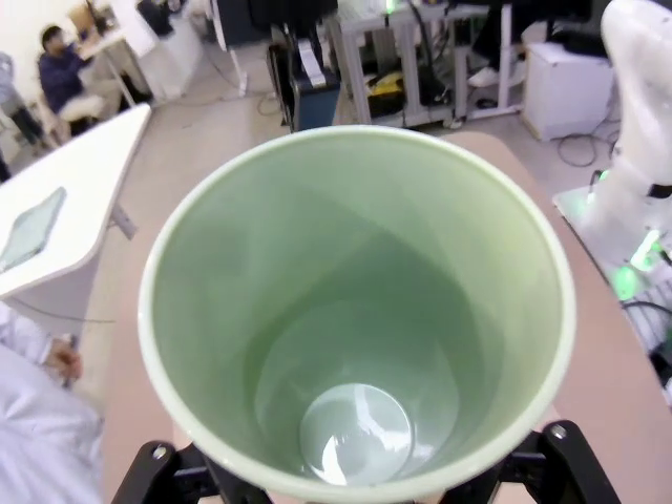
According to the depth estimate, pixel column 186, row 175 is 2.24 m from the camera.
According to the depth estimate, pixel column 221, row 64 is 3.43 m from the camera.
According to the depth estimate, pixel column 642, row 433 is 0.25 m from the camera.
